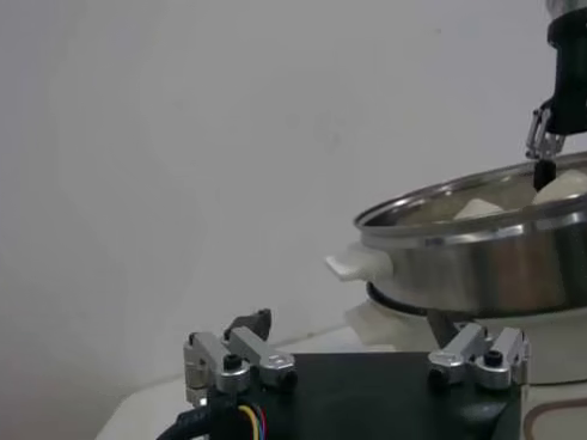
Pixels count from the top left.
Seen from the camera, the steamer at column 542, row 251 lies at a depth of 243 mm.
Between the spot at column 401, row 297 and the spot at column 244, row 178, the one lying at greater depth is the spot at column 244, row 178.
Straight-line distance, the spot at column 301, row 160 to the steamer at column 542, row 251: 476 mm.
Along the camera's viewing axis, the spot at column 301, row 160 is 679 mm out.
